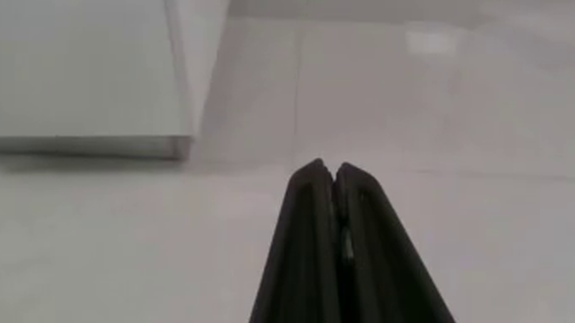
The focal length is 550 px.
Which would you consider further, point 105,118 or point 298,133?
point 298,133

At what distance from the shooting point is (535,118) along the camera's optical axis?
1055mm

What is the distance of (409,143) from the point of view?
1005mm

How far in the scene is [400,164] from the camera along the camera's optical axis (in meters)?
0.969

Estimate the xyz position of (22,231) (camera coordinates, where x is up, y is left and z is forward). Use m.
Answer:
(-0.112, 0.417, 0.870)

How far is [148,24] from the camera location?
734mm

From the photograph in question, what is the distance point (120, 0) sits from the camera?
715 mm

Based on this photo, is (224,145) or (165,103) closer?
(165,103)

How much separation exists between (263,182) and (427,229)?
11.09 inches

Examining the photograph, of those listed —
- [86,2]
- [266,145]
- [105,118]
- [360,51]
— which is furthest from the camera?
[360,51]

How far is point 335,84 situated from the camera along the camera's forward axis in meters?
1.131

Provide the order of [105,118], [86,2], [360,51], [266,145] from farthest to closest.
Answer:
[360,51], [266,145], [105,118], [86,2]

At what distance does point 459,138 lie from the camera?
1.014 meters

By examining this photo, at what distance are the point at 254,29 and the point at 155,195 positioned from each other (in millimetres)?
524

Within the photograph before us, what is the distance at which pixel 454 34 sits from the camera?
1263 millimetres

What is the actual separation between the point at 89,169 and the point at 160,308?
12.77 inches

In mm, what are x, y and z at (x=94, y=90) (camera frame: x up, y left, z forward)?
(102, 280, 817)

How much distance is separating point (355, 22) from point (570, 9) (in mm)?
530

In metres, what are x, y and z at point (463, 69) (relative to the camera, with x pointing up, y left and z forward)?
(0.190, -0.370, 1.168)

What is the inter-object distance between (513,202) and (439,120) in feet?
0.742

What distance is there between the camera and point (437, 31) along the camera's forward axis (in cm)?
127.5

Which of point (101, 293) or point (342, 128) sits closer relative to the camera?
point (101, 293)

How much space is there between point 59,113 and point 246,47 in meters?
0.484
